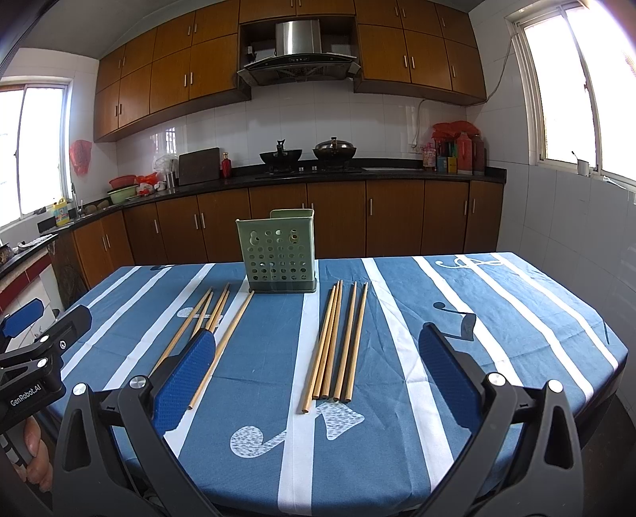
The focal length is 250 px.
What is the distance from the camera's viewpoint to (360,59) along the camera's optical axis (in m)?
1.30

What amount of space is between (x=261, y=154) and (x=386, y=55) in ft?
3.91

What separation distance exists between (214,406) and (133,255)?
6.565ft

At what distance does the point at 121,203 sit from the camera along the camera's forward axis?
5.105 ft

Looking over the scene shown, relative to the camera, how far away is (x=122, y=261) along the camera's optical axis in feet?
4.86

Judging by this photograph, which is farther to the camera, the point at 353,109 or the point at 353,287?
the point at 353,109

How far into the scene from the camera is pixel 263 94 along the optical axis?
1.69m

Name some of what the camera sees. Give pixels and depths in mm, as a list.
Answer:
- blue striped table (497, 318): 315 mm
- thin wooden chopsticks (333, 342): 312 mm
- perforated green plastic holder (278, 254): 414 mm

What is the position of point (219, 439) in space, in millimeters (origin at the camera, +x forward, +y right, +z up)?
(176, -95, -175)

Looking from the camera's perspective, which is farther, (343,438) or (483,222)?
(483,222)

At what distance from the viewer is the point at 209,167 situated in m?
1.84

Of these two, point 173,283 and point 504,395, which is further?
point 173,283

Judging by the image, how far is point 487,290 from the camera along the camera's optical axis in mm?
401

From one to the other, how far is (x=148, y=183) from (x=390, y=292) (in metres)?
2.32

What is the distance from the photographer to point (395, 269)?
51.4cm

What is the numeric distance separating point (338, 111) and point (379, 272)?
1763 mm

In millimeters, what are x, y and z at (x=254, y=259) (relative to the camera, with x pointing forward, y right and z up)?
(420, -110, -2)

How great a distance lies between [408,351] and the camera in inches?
11.23
